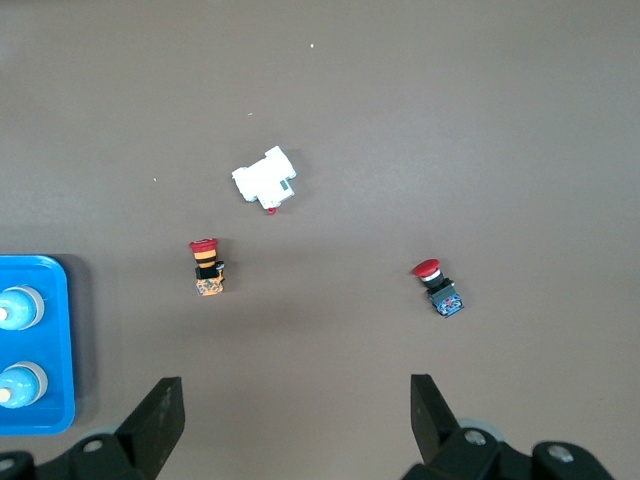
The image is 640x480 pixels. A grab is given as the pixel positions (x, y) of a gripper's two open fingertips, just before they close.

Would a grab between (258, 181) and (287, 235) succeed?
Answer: No

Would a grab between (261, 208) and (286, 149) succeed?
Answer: Yes

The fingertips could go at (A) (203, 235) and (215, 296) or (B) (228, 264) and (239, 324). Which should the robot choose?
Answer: A

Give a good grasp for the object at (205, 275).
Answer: [[192, 268], [231, 263]]

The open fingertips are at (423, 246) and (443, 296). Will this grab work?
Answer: No

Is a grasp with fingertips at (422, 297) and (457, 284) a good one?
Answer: Yes

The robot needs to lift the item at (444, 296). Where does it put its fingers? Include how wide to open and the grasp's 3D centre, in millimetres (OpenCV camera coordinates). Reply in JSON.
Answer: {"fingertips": [[419, 296], [455, 276]], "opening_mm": 59, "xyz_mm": [166, 64, 555]}

